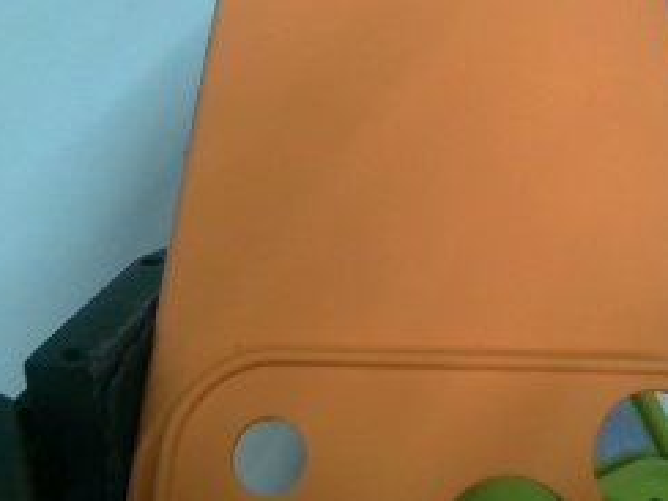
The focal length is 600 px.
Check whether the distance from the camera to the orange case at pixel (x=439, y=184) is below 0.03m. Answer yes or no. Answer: No.
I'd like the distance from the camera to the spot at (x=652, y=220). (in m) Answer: 0.070m.
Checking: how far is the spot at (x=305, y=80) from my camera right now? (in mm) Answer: 80mm.
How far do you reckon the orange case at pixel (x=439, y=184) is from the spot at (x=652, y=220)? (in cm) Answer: 2.7cm.
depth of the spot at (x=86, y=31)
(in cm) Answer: 19.1cm.
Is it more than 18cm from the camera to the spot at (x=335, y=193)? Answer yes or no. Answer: No.
